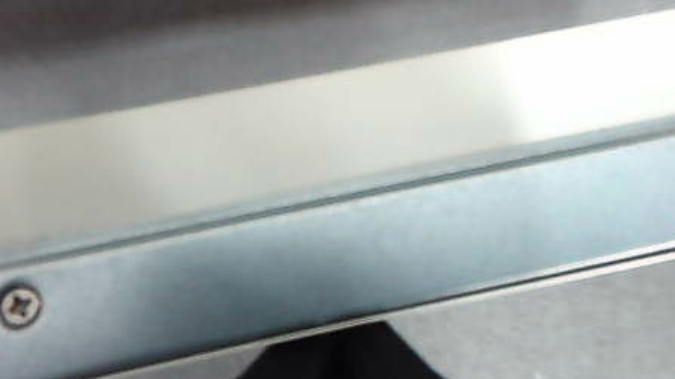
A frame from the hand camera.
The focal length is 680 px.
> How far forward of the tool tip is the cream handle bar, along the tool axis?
2.2 cm in the pointing direction.
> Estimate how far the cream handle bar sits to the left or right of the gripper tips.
Estimate: 0.9 cm to the left.
